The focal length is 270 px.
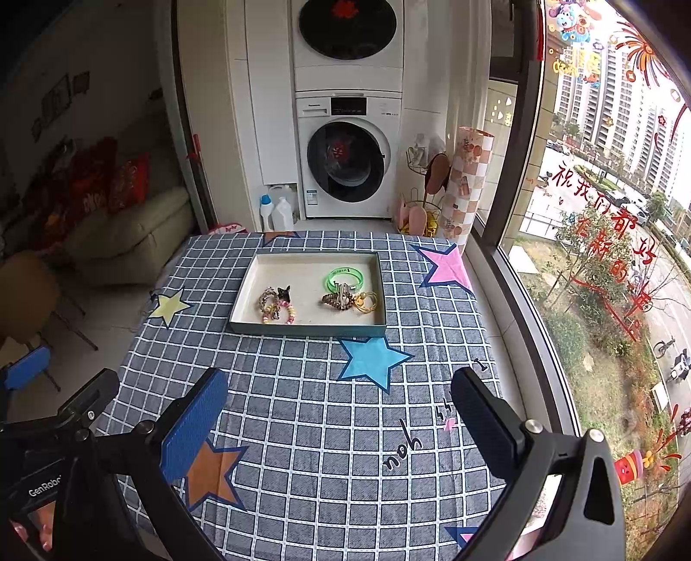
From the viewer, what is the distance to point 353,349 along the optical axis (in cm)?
46.3

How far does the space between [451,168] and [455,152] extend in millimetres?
87

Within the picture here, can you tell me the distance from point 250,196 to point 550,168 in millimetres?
1508

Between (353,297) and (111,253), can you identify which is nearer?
(353,297)

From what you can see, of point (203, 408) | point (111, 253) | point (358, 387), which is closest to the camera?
point (203, 408)

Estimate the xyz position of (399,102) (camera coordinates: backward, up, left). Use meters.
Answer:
(-1.149, 1.053, -0.339)

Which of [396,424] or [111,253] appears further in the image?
[111,253]

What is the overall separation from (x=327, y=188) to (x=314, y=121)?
1.405ft

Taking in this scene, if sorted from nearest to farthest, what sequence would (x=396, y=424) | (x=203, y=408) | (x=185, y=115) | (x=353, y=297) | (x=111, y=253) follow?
(x=203, y=408)
(x=396, y=424)
(x=353, y=297)
(x=185, y=115)
(x=111, y=253)

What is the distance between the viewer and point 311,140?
52.50 inches

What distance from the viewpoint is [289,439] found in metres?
0.351

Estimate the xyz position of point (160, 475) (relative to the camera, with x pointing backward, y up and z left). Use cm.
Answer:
(-4.7, -4.9, 4.8)

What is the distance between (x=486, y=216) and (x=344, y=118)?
99.8 centimetres

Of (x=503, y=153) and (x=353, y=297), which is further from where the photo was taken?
(x=503, y=153)

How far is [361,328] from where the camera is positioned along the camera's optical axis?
0.460 m

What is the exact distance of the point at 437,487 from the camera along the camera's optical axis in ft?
0.951

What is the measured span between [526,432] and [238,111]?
1.475 meters

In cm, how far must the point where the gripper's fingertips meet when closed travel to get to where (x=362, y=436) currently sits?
28.6

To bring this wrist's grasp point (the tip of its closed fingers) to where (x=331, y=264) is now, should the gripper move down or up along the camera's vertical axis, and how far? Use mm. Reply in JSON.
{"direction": "up", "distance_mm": 106}

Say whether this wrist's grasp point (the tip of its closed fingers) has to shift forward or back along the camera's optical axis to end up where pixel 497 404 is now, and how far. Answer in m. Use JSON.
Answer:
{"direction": "back", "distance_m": 0.052}

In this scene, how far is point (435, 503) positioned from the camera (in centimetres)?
27.3

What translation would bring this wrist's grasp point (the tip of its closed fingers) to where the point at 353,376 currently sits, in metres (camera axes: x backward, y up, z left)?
(-0.295, -0.099, -0.025)

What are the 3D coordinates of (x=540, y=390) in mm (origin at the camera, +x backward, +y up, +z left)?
(-773, -380, -802)

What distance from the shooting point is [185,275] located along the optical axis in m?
0.608

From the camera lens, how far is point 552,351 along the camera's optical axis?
80.9 cm

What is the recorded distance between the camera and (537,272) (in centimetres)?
99.2

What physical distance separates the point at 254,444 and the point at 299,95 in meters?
1.547
